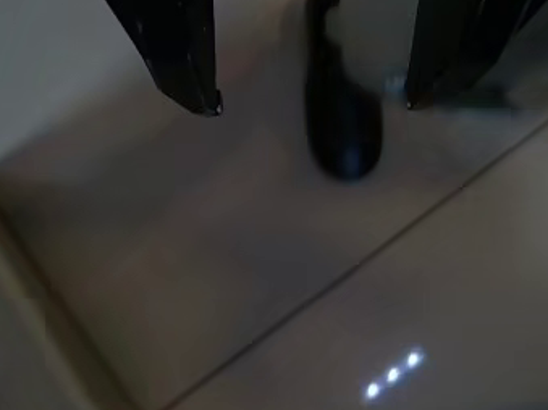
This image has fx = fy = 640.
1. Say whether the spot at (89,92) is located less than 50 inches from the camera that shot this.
yes
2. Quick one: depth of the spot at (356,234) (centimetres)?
Approximately 62.9 centimetres.
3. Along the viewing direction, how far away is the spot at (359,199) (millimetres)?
It's roughly 632 millimetres from the lens.
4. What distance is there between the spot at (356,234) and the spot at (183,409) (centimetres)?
Close to 23.6 centimetres.
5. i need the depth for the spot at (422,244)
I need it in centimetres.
Maybe 62.8 centimetres.
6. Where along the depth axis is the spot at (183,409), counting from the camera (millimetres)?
612 millimetres.
